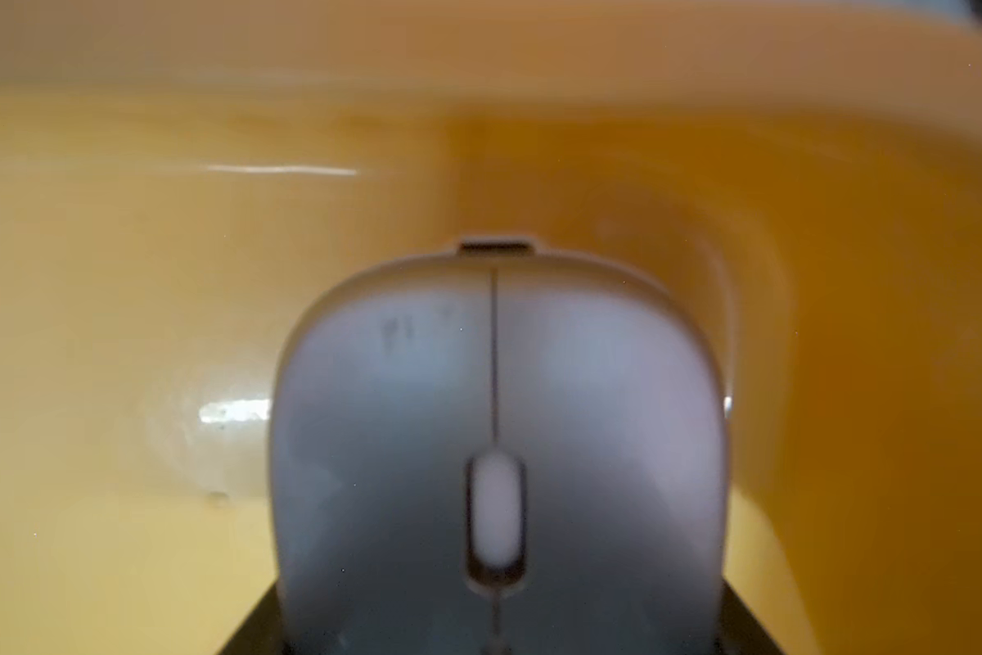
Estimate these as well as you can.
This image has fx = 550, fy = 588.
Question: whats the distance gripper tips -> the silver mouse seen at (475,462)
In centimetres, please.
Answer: 4.4

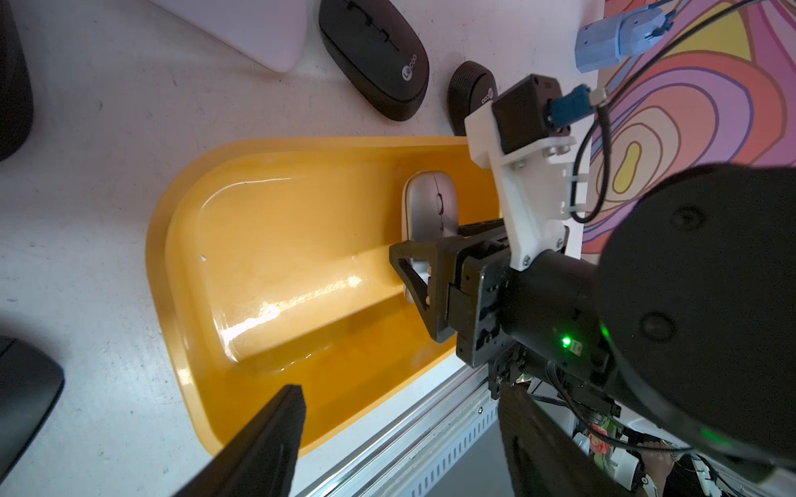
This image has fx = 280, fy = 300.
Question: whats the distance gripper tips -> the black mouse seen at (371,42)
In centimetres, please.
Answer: 20.4

